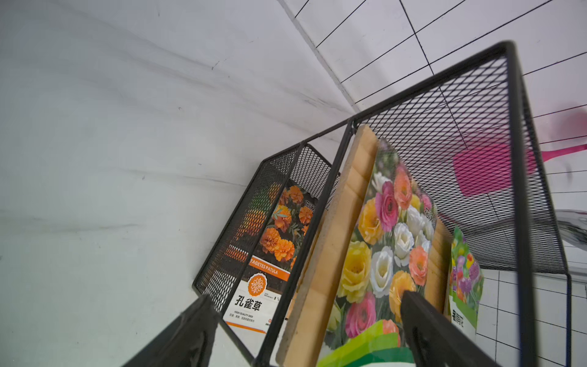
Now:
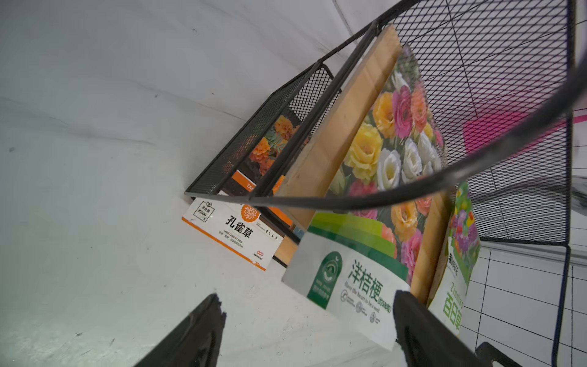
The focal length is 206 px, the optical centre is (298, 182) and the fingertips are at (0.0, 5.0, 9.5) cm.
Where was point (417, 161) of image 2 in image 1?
[408, 237]
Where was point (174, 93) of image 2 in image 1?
[163, 171]
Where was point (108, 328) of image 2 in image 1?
out of view
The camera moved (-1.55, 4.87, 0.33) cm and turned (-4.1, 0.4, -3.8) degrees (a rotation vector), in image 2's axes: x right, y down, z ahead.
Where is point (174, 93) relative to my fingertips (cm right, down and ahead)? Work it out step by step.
In image 1: (163, 171)
Lens distortion: small, but non-square pixels can throw off triangulation
Depth by eye ~ 20.4 cm
Right of the camera ~ -12.3 cm
Down from the camera ~ -8.4 cm
Offset = (right, down, depth) - fingertips = (-12.3, -8.4, 20.4) - (0.0, 5.0, 9.5) = (-12.3, -13.4, 10.9) cm
Would the fingertips close on that exact spot? no
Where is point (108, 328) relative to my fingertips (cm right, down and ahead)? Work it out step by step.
In image 1: out of view, so can't triangulate
Depth by eye ~ 17.8 cm
Right of the camera ~ -16.5 cm
Down from the camera ~ 11.8 cm
Offset = (right, down, depth) - fingertips = (-16.5, 11.8, 17.8) - (0.0, 5.0, 9.5) = (-16.5, 6.8, 8.3) cm
Would the fingertips close on that exact spot? no
